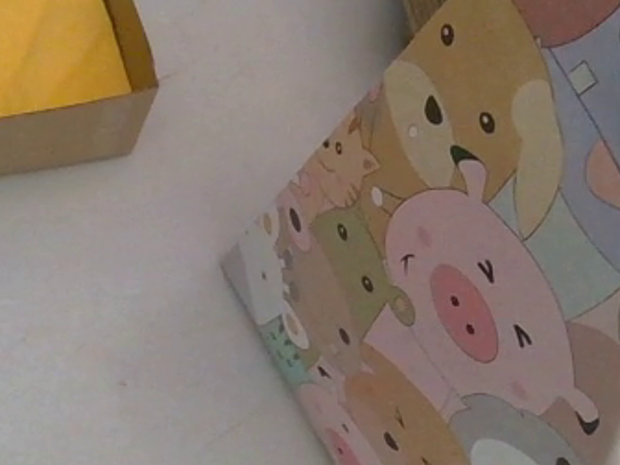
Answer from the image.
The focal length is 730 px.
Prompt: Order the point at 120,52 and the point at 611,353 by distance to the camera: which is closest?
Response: The point at 611,353

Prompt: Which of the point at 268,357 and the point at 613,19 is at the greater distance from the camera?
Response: The point at 268,357

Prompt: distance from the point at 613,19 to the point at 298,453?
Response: 0.235 m

